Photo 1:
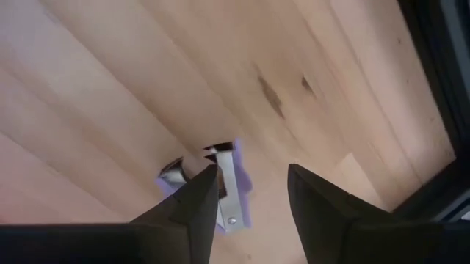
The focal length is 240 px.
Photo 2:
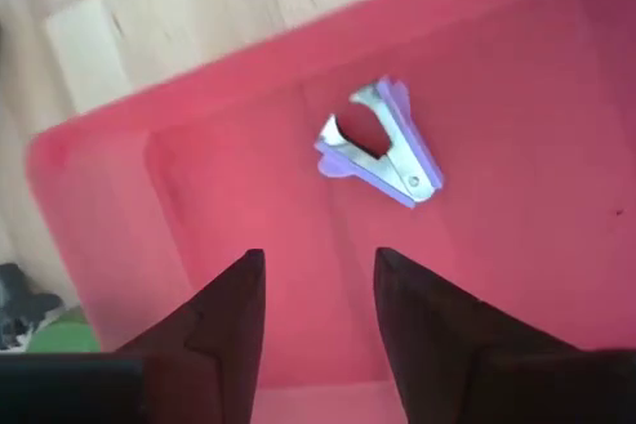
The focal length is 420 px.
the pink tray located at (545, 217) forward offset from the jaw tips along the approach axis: 0.071 metres
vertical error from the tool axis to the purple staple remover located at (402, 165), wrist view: 0.005 metres up
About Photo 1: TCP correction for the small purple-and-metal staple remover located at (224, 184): 0.015 metres left / 0.008 metres down
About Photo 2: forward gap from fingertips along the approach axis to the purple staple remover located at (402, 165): 0.077 metres
